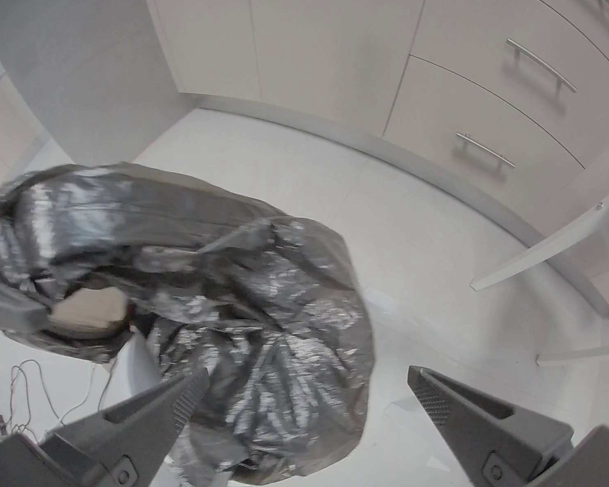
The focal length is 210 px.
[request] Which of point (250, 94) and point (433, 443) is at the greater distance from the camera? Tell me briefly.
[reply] Point (250, 94).
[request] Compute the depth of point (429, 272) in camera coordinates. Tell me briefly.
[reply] Somewhere near 46.4 cm.
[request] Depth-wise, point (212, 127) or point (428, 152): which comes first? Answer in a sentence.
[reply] That's point (428, 152).
